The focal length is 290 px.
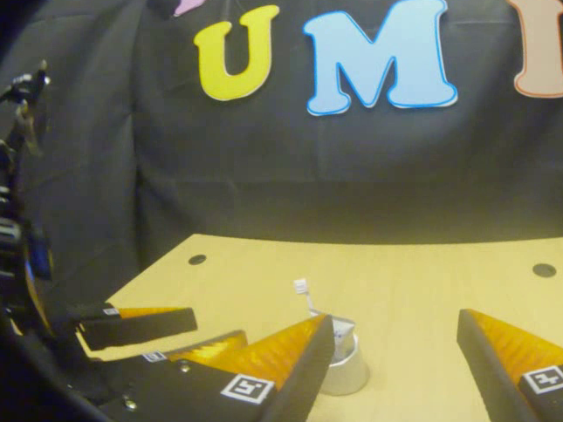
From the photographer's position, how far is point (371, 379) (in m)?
0.302

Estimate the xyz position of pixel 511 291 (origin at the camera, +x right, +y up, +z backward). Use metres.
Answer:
(0.380, -0.174, -0.346)

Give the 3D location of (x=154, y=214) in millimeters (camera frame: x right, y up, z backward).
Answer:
(-555, -21, -1118)

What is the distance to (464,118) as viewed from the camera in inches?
17.67

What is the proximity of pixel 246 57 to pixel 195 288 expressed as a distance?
693 millimetres

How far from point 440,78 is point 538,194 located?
0.370 metres

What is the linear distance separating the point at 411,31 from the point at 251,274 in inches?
28.05

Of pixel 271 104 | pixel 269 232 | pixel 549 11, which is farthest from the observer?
pixel 269 232

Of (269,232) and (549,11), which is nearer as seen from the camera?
(549,11)

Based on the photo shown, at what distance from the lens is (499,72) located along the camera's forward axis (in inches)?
14.33

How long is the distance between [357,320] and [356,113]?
49.6 cm

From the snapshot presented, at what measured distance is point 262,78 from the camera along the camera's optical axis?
2.285ft

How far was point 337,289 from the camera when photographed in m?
0.523

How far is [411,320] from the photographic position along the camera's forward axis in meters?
0.384

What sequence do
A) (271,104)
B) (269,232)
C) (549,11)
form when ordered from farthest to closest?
(269,232)
(271,104)
(549,11)

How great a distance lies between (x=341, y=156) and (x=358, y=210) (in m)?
0.158

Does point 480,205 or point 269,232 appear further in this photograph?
point 269,232

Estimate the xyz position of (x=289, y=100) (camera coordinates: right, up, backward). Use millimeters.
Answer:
(2, 316, -676)

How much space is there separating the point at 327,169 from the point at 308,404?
638 mm

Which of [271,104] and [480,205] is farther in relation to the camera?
[271,104]

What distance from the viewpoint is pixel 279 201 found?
78.9cm

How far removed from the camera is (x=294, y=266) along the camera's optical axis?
0.644 meters

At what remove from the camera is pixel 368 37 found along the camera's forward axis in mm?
508
